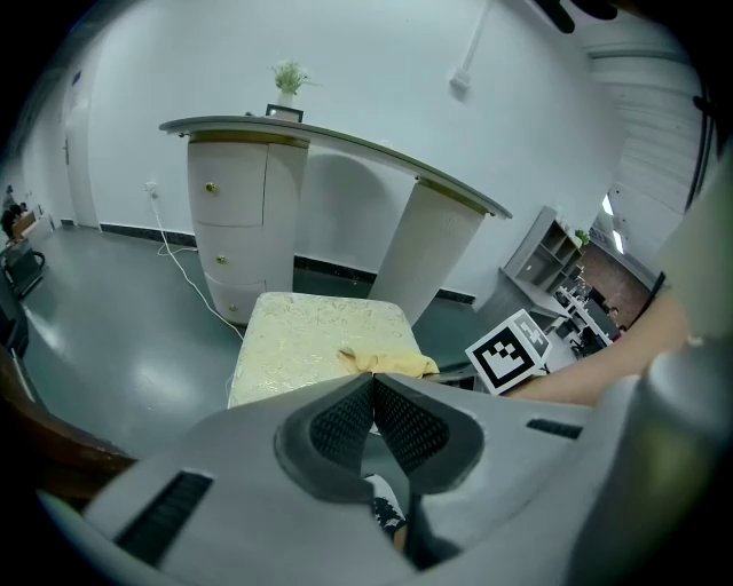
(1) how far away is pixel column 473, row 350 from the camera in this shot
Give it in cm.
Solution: about 17.9 centimeters
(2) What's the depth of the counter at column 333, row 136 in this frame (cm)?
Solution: about 29.0 centimeters
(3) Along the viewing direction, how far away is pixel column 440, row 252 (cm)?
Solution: about 56.6 centimeters
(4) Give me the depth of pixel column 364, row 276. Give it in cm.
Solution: about 118.6 centimeters
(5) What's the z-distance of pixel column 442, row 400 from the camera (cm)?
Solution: about 6.8 centimeters
